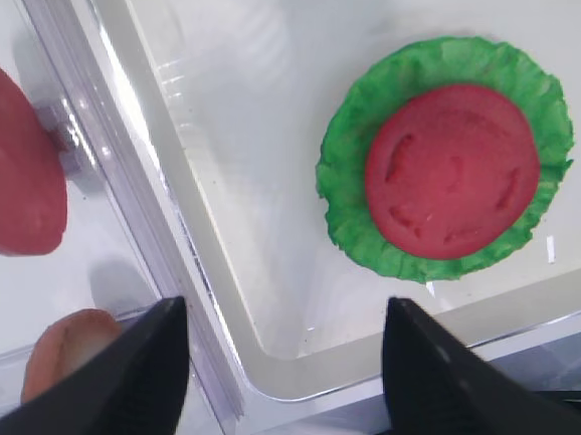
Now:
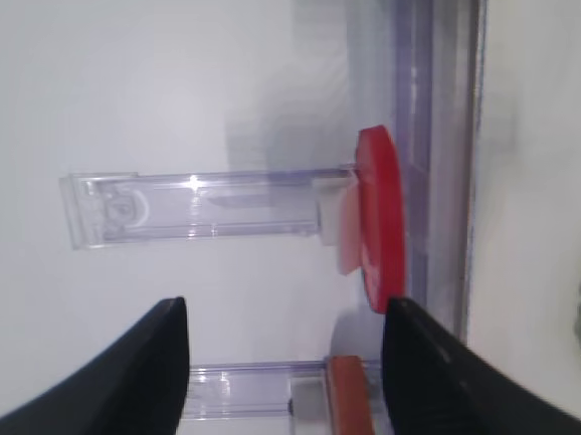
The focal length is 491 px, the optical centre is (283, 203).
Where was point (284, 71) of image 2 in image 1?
out of view
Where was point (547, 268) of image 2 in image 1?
[277, 161]
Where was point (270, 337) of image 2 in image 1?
[27, 313]
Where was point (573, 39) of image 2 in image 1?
out of view
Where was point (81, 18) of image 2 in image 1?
out of view
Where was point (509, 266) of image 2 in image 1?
[238, 170]
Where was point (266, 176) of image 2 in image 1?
out of view
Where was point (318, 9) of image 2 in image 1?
out of view
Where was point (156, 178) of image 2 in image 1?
out of view
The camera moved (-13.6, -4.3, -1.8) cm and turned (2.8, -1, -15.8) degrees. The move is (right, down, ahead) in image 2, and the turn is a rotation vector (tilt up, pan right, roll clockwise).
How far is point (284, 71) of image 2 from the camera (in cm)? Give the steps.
Same point in image 1: out of view, so can't triangulate
Depth by eye ≈ 23.7 cm
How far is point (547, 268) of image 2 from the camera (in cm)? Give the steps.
Same point in image 1: (277, 161)
Lens distortion: small
Without the rotation = (277, 161) rotated by (-2.8, 1, 15.8) degrees = (294, 186)
Shift in x = 294 - 547 = -253 px
Pixels from centre = 294 - 283 = 11 px
Depth = (focal length * move right - pixels from centre * move ahead) / shift = (491 * (-13.6) - 11 * (-1.8)) / (-253) = (-6677.6 - (-19.8)) / (-253) = -6657.8 / (-253) = 26.3 cm
